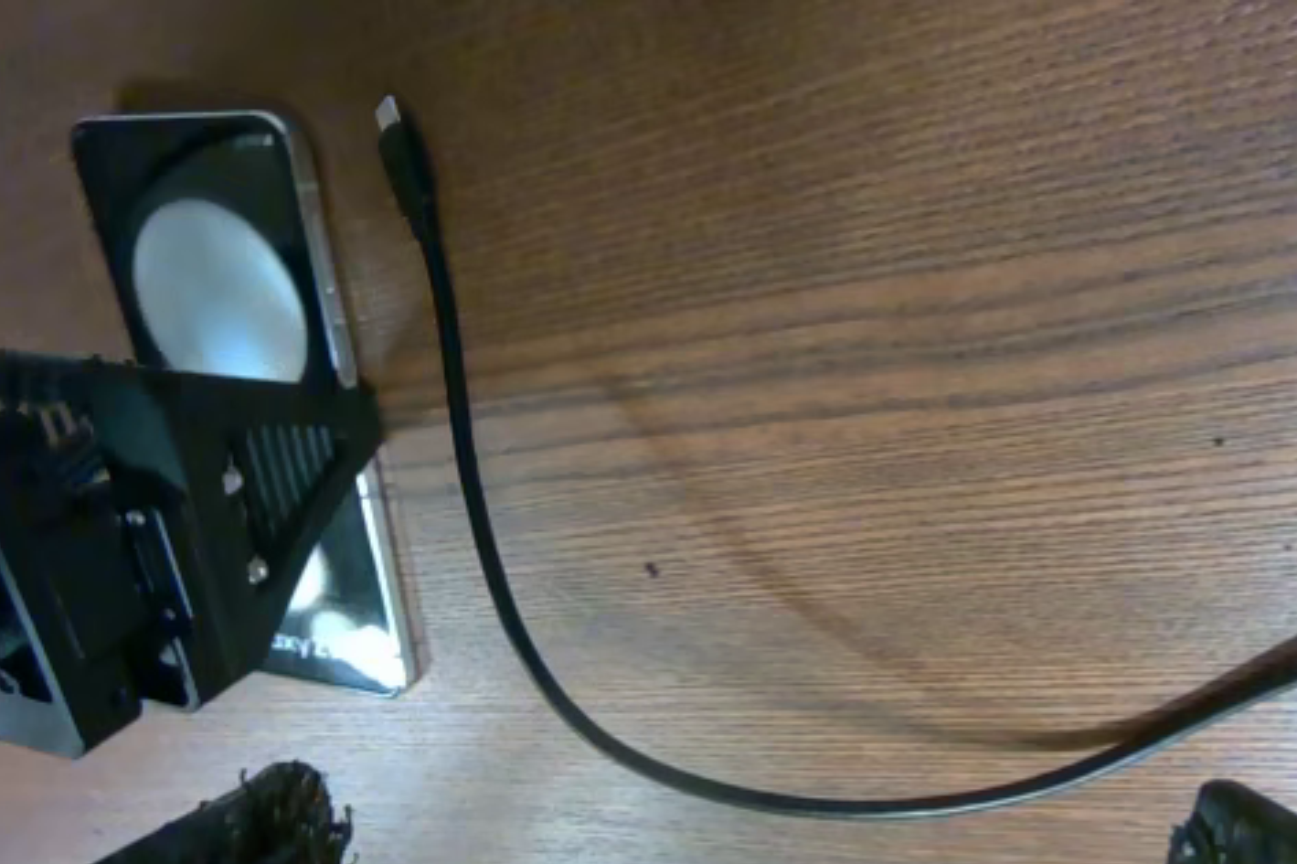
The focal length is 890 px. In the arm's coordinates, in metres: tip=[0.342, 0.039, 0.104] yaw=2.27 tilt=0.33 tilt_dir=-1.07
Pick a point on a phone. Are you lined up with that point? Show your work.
Phone: pixel (212, 261)
Spot straight below the gripper: (936, 469)
Offset right in the image ~ -0.200 m
Offset up in the image ~ 0.039 m
Image right, in the arm's axes = (cos(yaw), sin(yaw)) = (cos(2.27), sin(2.27)) = (-0.644, 0.765)
Image up, in the arm's axes = (-sin(yaw), cos(yaw)) = (-0.765, -0.644)
Move = offset right * image right + offset up * image up = -0.200 * (-0.644, 0.765) + 0.039 * (-0.765, -0.644) = (0.099, -0.178) m
New position = tip + move = (0.342, 0.039) + (0.099, -0.178) = (0.441, -0.139) m
Distance to move = sqrt(0.099**2 + (-0.178)**2) = 0.204 m
Lined up (within 0.02 m)? 0.204 >= 0.02, so no
